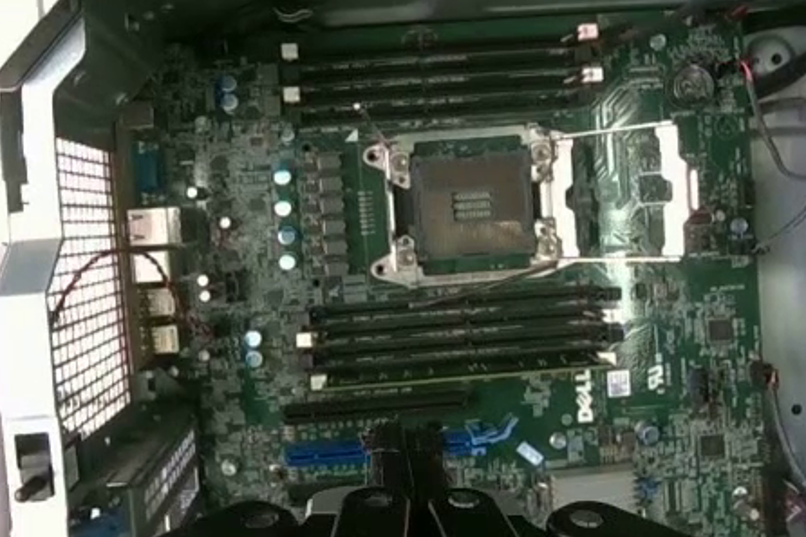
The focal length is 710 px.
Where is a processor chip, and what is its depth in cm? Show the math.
Position in the image: (472, 201)
Edges: (415, 209), (534, 202)
Size in the image = √((534 - 415)² + (209 - 202)²) = 119 px
Physical size ≈ 5.9 cm
Distance from the camera = focal length × physical size / size in the image = 710 × 5.9 / 119 = 35.2 cm
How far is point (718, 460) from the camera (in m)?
0.358
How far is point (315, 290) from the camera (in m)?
0.351
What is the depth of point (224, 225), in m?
0.339
